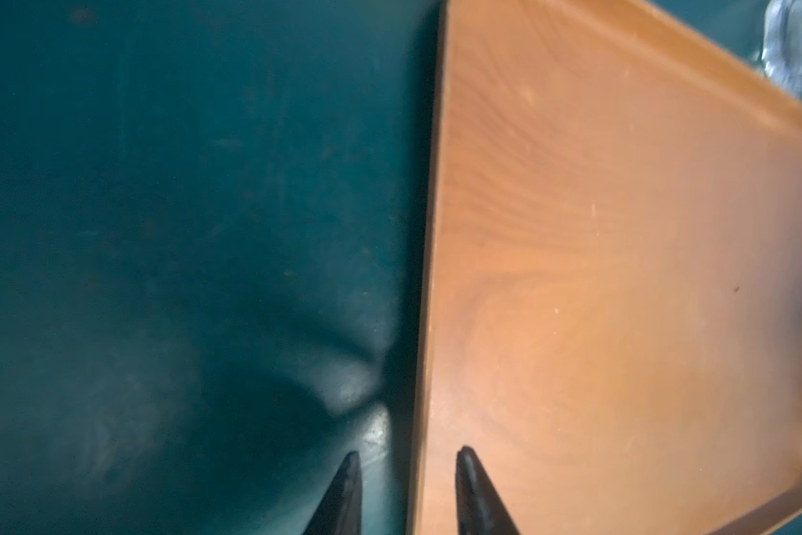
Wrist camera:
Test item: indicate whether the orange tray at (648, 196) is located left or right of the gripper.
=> Going by the photo, right.
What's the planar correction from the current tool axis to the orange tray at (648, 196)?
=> You'd move 11.7 centimeters right and 5.2 centimeters up.
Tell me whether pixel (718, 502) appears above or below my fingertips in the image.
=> Pixel (718, 502) appears below the fingertips in the image.
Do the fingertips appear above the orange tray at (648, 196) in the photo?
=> No.
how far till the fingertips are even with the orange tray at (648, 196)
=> The orange tray at (648, 196) is 9.0 centimeters ahead.
